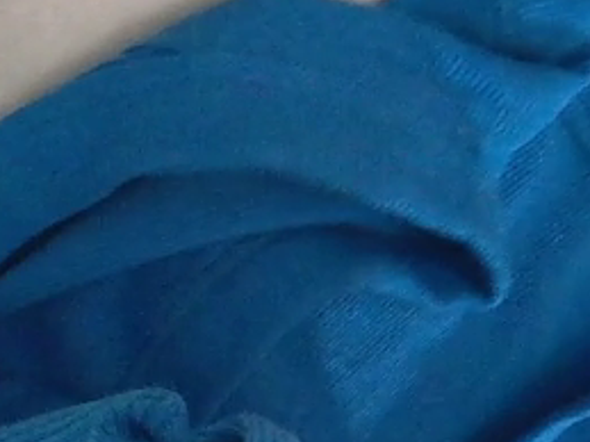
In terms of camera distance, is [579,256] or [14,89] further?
[579,256]

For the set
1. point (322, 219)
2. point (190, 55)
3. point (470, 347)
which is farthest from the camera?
point (470, 347)

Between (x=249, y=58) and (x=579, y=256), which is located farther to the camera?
(x=579, y=256)

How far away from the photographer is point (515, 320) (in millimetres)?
253

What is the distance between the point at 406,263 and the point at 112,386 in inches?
2.89

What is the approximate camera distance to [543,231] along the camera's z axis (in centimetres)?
24.6

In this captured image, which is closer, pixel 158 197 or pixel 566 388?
pixel 158 197

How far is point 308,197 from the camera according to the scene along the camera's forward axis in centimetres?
19.2

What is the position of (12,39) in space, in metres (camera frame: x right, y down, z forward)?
(-0.056, -0.036, 0.172)

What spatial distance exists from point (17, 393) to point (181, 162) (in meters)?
0.06

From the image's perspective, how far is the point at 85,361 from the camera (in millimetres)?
197

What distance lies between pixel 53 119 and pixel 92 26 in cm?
2.1

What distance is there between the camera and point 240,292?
0.674 feet

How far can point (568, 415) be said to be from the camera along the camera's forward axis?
10.17 inches

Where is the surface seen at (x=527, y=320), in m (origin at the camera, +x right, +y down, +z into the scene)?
(0.062, 0.027, 0.254)

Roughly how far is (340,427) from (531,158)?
8.5 cm

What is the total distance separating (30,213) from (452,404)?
0.14 metres

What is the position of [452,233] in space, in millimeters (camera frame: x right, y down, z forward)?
(33, 3, 201)

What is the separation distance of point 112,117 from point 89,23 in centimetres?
2.1

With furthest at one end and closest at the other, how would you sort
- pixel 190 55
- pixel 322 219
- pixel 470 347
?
1. pixel 470 347
2. pixel 322 219
3. pixel 190 55

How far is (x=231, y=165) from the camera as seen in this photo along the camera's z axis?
176 millimetres

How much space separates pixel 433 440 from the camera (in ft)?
0.84

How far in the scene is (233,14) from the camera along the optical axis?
7.15 inches
